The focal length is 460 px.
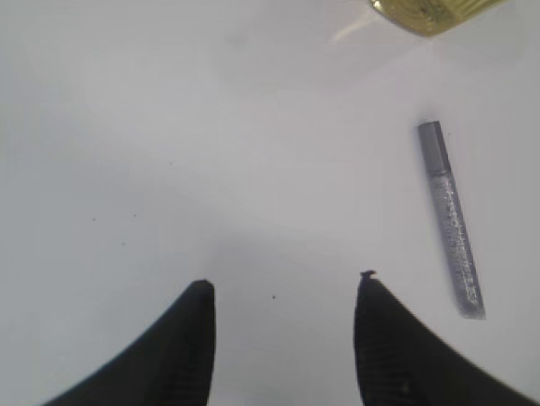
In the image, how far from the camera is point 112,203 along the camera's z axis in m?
0.251

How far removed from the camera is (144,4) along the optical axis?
24.7 cm

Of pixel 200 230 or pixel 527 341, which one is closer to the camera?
pixel 200 230

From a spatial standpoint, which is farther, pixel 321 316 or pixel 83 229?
pixel 321 316

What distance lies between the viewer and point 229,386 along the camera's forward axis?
269 millimetres

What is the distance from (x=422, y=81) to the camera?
0.279 meters

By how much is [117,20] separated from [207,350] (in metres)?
0.202

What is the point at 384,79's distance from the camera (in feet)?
0.900

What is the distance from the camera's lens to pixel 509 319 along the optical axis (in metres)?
0.300

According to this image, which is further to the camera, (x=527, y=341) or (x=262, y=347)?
(x=527, y=341)

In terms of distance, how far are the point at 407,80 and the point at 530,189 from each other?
0.361 feet

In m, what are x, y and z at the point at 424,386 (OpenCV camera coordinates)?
(0.024, 0.029, 0.073)

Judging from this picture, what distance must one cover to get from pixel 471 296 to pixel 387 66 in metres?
0.150

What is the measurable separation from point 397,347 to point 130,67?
0.707 ft

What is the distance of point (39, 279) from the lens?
24.7 cm

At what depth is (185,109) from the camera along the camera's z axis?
0.835 feet

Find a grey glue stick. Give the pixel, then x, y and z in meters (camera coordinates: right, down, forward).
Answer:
[451, 217], at (0.111, 0.009, 0.279)

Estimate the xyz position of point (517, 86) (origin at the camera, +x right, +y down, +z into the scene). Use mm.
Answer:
(158, -74, 291)
